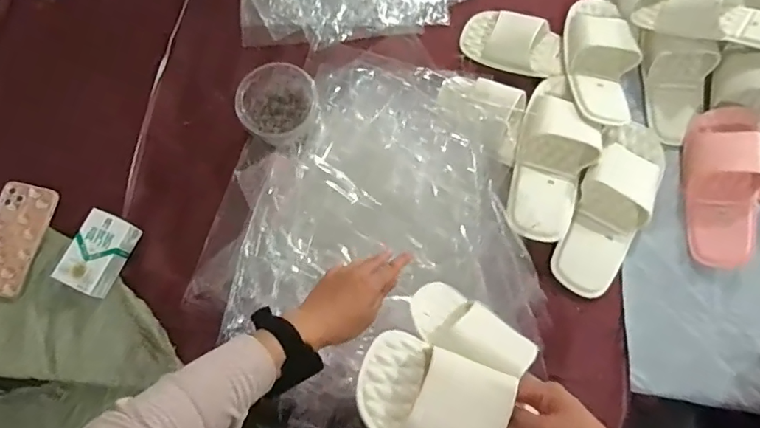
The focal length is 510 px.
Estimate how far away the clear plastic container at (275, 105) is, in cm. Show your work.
Edges: (277, 62), (277, 147)
Physical size across the line of sight: about 12.6 cm
Size in pixels = 147 - 62 = 85 px
Distance = focal length * physical size / size in pixels = 510 * 12.6 / 85 = 75.6 cm
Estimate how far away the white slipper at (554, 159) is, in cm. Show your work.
Edges: (563, 77), (510, 226)
Physical size across the line of sight: about 23.0 cm
Size in pixels = sqrt((563 - 510)^2 + (226 - 77)^2) = 158 px
Distance = focal length * physical size / size in pixels = 510 * 23.0 / 158 = 74.2 cm
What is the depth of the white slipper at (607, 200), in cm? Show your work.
Edges: (644, 126), (577, 295)
Physical size across the line of sight: about 26.2 cm
Size in pixels = sqrt((644 - 577)^2 + (295 - 126)^2) = 182 px
Distance = focal length * physical size / size in pixels = 510 * 26.2 / 182 = 73.4 cm
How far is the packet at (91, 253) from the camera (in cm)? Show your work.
Edges: (119, 217), (76, 291)
Physical size across the line of sight: about 12.2 cm
Size in pixels = sqrt((119 - 76)^2 + (291 - 217)^2) = 86 px
Distance = focal length * physical size / size in pixels = 510 * 12.2 / 86 = 72.3 cm
